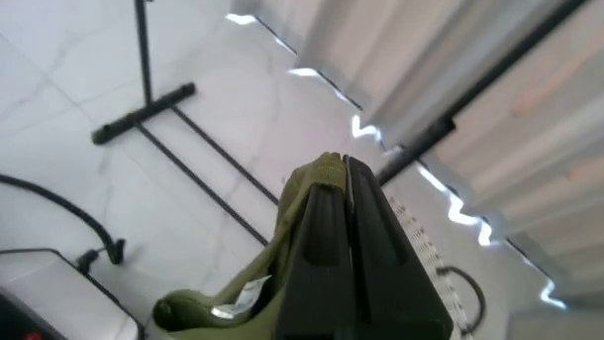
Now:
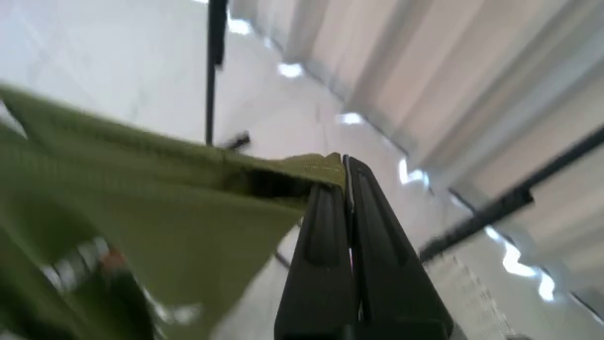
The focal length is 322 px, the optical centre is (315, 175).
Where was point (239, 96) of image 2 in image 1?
[183, 45]
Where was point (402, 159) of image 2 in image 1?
[356, 114]
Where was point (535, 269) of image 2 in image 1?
[475, 218]
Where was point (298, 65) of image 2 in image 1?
[250, 16]
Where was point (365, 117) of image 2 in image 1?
[319, 71]
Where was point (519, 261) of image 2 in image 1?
[461, 211]
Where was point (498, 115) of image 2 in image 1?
[444, 66]
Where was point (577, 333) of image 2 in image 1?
[508, 273]
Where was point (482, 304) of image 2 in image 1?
[417, 241]
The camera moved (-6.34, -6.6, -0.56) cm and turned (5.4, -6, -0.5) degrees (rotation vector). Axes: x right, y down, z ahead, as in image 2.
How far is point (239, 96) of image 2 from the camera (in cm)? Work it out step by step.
Same point in image 1: (183, 45)
Lens distortion: small
Without the rotation = (183, 45) rotated by (-5.4, 6, 0.5) degrees = (225, 82)
Shift in x = 225 - 239 = -14 px
Pixels from centre = 225 - 315 = -90 px
Depth = (focal length * move right - pixels from centre * move ahead) / shift = (322 * (-6.34) - (-90) * (-0.56)) / (-14) = (-2041.48 - 50.4) / (-14) = -2091.88 / (-14) = 149.4 cm
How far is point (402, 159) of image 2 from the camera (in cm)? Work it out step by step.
Same point in image 1: (356, 114)
Lens distortion: small
Without the rotation = (356, 114) rotated by (-5.4, 6, 0.5) degrees = (390, 145)
Shift in y = 145 - 159 = -14 px
Pixels from centre = 145 - 175 = -30 px
Depth = (focal length * move down - pixels from centre * move ahead) / shift = (322 * (-6.6) - (-30) * (-0.56)) / (-14) = (-2125.2 - 16.8) / (-14) = -2142 / (-14) = 153.0 cm
